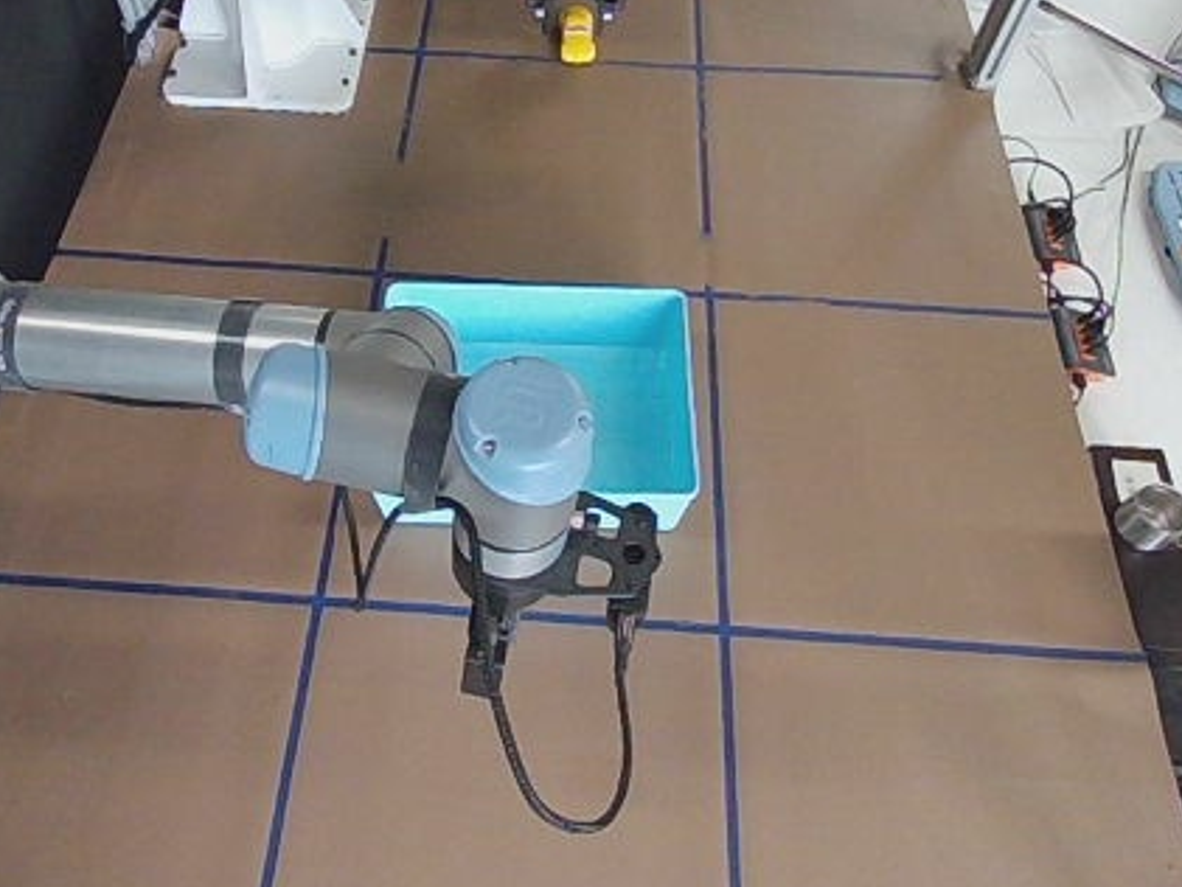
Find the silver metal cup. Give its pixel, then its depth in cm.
(1146, 517), 108.3 cm
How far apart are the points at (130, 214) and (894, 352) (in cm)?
94.4
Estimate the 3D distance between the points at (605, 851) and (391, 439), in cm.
53.6
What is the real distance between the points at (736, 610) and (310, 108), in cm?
85.3
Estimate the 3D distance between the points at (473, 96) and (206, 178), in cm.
37.5
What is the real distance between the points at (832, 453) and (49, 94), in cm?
112.6
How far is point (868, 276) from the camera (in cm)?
125.6
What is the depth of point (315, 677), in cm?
98.2
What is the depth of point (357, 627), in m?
1.007
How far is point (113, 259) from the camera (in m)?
1.264
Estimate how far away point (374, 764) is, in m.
0.937
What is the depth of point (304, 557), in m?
1.049
